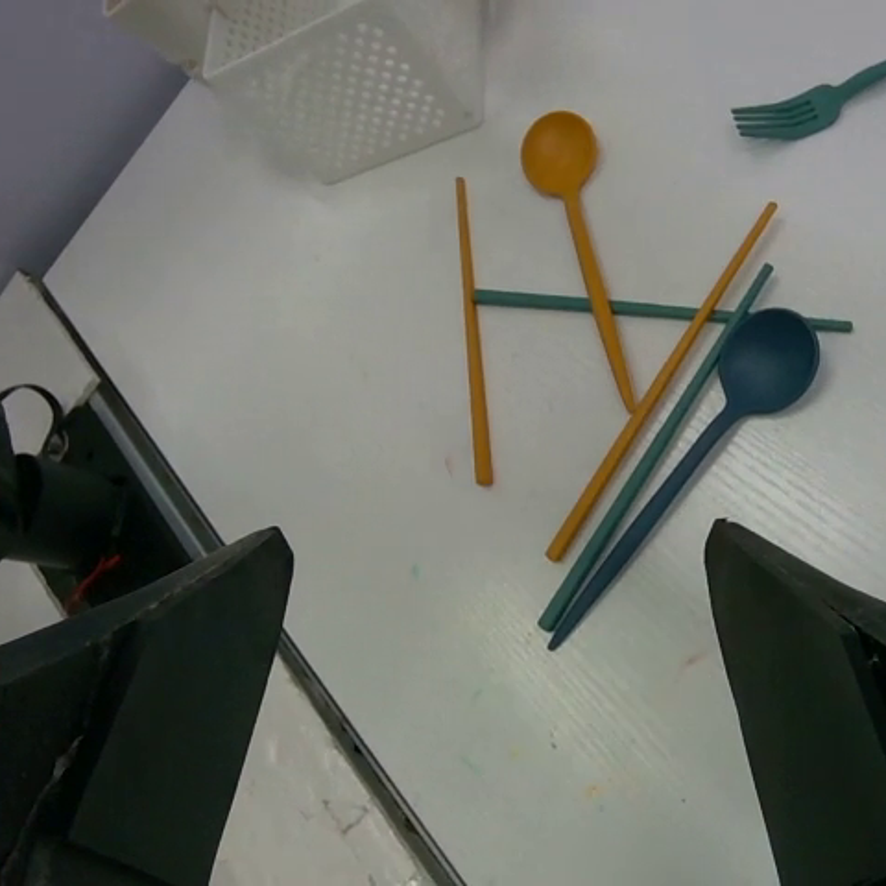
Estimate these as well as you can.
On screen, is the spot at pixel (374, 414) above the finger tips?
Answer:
yes
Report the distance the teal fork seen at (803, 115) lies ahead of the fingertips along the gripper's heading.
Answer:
about 25.1 cm
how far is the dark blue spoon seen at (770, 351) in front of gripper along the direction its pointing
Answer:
about 14.3 cm
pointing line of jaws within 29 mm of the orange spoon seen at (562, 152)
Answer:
no
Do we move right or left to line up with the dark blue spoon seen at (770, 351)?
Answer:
right
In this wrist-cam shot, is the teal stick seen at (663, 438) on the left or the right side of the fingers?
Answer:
right
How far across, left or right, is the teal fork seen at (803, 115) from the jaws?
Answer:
right by 13.6 cm
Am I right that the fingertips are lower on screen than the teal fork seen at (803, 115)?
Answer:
yes
